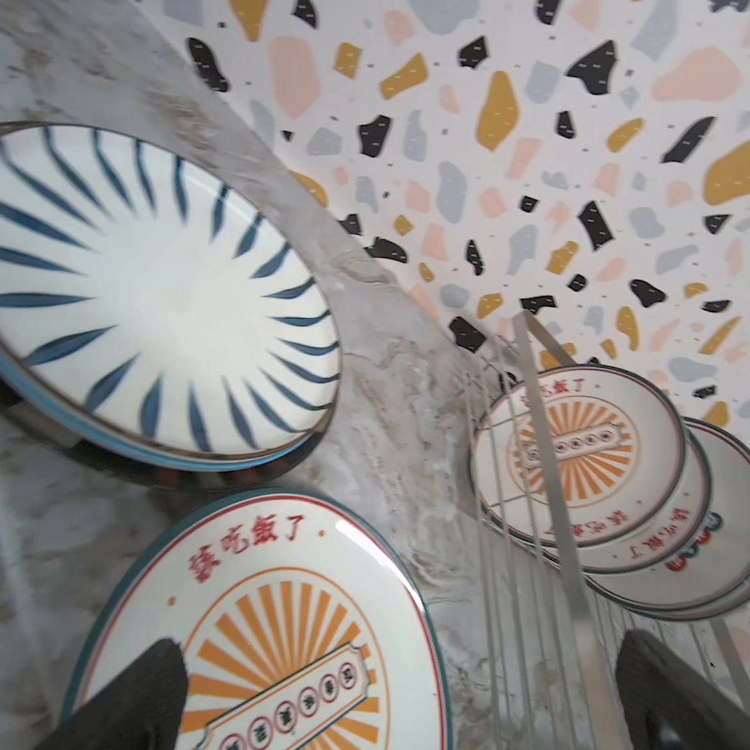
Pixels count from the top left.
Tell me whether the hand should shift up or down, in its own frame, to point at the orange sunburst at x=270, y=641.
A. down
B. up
A.
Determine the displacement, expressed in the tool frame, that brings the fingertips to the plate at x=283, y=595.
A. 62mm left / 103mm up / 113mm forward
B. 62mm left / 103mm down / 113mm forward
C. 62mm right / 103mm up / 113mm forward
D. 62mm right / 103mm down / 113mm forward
B.
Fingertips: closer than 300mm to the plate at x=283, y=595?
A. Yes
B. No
A.
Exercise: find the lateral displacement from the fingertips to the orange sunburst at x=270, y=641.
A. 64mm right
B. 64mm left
B.
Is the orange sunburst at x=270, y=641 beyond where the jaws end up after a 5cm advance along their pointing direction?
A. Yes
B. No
A.
